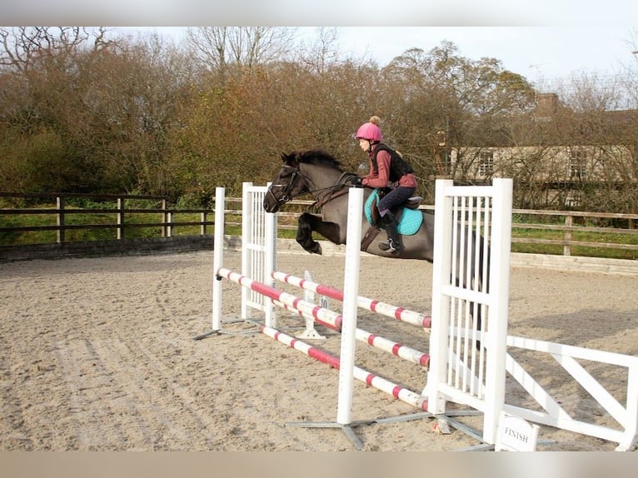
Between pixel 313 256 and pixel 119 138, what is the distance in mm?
8339

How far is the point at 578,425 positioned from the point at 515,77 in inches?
574

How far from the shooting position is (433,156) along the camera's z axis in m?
14.9

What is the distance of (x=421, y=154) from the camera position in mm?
14773

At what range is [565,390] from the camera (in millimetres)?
4262

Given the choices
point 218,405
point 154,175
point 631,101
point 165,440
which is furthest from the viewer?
point 154,175

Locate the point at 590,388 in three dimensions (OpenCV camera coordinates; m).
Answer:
(1.42, 0.79, 3.19)

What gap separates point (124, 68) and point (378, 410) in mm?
17197

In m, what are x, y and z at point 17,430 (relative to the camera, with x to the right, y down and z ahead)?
(-1.59, 1.02, 3.21)

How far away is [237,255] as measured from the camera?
43.2 feet

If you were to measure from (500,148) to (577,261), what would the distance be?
4579mm

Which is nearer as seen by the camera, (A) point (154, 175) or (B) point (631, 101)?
(B) point (631, 101)

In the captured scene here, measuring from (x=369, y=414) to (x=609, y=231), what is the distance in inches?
373

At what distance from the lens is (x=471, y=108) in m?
15.3

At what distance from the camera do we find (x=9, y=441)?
3061mm

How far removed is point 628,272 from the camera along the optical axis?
10781 mm

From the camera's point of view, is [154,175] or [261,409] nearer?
[261,409]

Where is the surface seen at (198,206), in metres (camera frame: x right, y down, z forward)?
(-3.48, -0.95, 17.58)

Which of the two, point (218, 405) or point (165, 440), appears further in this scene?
point (218, 405)

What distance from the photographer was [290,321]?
6.41 m

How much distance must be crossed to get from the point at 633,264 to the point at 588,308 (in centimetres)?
397

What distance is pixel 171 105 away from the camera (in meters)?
18.8

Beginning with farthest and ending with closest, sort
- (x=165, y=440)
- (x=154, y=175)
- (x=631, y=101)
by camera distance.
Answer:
(x=154, y=175) > (x=631, y=101) > (x=165, y=440)
